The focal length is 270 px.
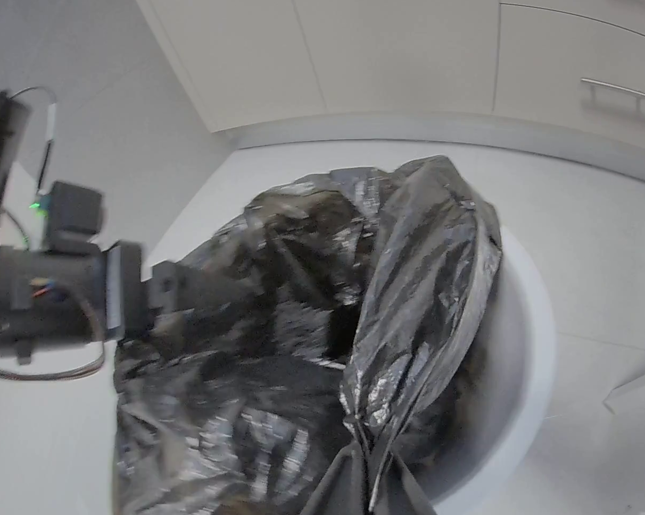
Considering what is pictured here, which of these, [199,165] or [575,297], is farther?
[199,165]

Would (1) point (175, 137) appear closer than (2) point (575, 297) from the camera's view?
No

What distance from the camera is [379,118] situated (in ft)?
2.159

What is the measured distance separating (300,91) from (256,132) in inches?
10.68

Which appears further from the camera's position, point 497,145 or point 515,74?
point 497,145

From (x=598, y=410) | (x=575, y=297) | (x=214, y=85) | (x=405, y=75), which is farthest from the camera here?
(x=214, y=85)

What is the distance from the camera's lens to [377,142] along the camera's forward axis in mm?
715

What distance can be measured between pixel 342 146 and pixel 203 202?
0.424 meters

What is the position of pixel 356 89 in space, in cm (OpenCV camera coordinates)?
(6.4, -37.9, 57.6)

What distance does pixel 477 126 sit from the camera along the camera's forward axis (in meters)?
0.556

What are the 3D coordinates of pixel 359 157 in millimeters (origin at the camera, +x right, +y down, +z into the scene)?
(89, -259, 692)

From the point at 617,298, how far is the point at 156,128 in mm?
1078

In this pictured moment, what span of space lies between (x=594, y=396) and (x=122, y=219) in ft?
3.285

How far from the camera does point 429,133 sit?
0.637 meters

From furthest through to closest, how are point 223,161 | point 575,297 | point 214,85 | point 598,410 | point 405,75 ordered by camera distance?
point 223,161 → point 214,85 → point 405,75 → point 575,297 → point 598,410

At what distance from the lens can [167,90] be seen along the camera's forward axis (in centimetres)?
68.2

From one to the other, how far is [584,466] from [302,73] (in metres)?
0.863

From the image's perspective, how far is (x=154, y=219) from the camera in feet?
2.374

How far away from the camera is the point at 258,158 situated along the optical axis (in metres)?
0.853

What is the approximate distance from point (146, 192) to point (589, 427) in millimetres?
1019

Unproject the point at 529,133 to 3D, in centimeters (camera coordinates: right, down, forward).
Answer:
(45.0, -30.2, 49.8)

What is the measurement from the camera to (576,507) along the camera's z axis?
14.3 cm

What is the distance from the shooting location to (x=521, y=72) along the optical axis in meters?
0.386
